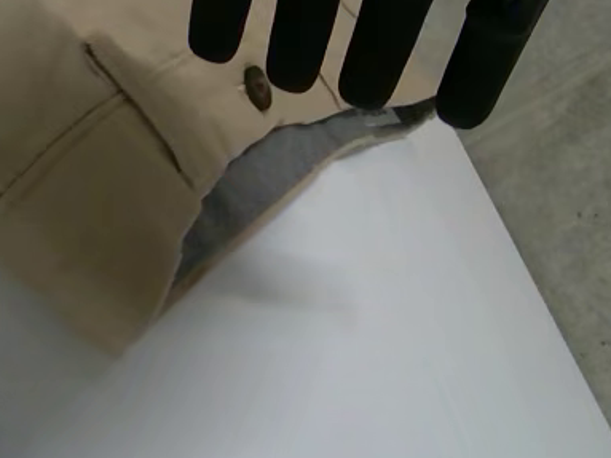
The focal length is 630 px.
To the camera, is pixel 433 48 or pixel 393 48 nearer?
pixel 393 48

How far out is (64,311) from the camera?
0.141 meters

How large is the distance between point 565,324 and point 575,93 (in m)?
0.195

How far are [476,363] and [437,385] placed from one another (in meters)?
0.061

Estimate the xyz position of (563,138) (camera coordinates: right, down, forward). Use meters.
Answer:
(0.217, -0.078, 0.565)

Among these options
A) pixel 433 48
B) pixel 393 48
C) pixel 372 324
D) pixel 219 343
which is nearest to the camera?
pixel 393 48

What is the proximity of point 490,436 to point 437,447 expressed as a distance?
6.0 cm

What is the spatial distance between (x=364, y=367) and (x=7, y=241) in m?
0.145

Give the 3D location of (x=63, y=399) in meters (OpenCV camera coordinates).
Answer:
(-0.052, 0.037, 0.130)

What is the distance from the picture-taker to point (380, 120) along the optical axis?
416 mm

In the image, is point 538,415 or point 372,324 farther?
point 538,415

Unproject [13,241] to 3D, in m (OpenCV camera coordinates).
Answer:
(-0.068, 0.003, 0.139)

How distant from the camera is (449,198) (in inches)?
18.25

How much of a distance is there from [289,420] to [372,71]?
0.103 m

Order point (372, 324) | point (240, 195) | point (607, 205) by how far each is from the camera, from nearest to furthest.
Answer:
1. point (240, 195)
2. point (372, 324)
3. point (607, 205)

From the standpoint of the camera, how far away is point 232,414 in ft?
0.558

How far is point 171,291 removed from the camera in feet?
0.566

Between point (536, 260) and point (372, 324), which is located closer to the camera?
point (372, 324)

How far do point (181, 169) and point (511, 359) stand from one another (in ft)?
0.876

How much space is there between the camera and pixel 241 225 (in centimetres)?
21.7

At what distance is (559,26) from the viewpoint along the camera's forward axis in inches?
22.87

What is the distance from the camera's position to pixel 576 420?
0.442 meters

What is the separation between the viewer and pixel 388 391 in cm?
24.6
